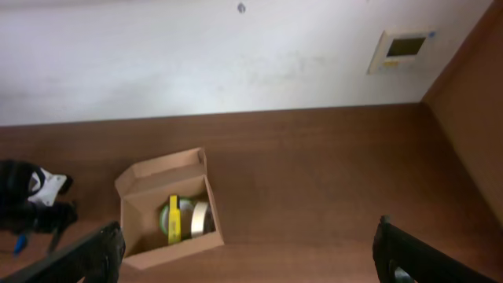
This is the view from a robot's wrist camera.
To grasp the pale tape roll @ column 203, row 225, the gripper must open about 1.7 in.
